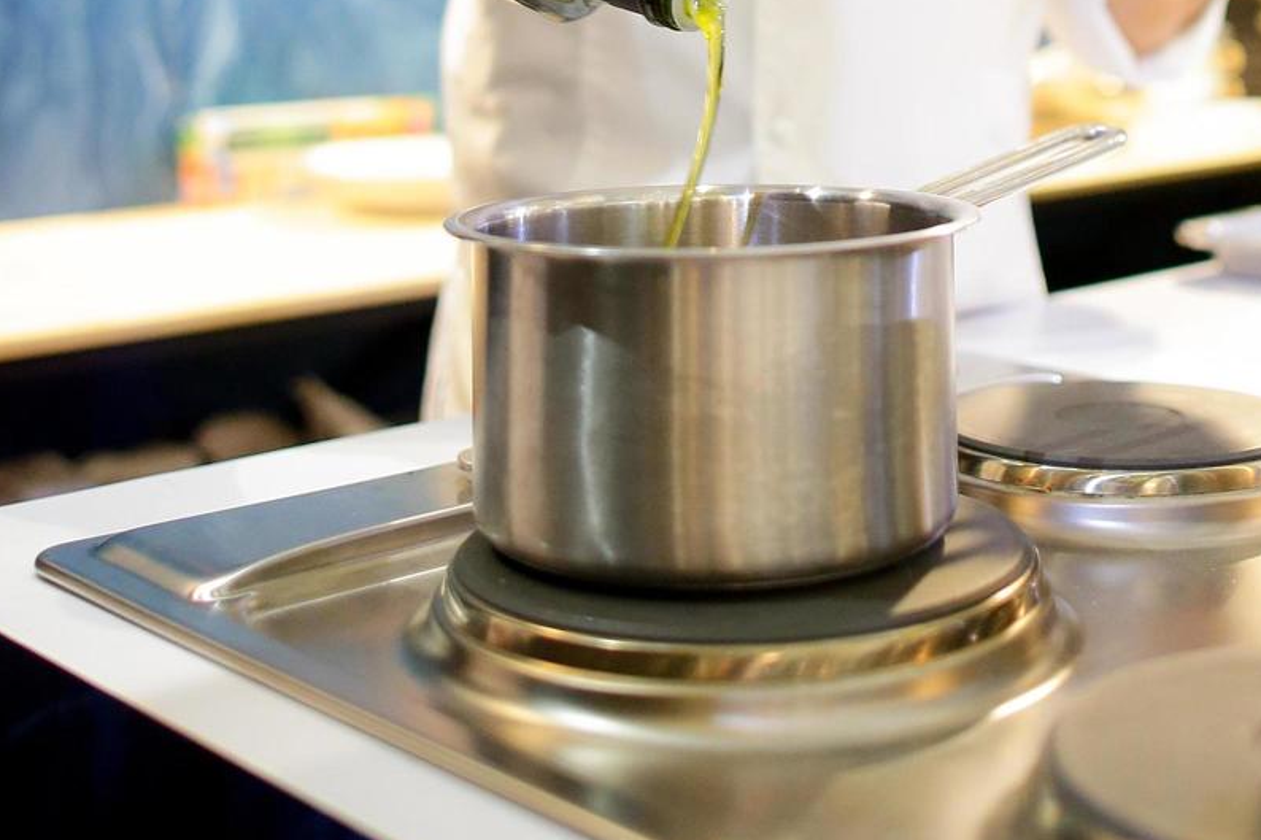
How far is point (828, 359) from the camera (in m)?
0.603
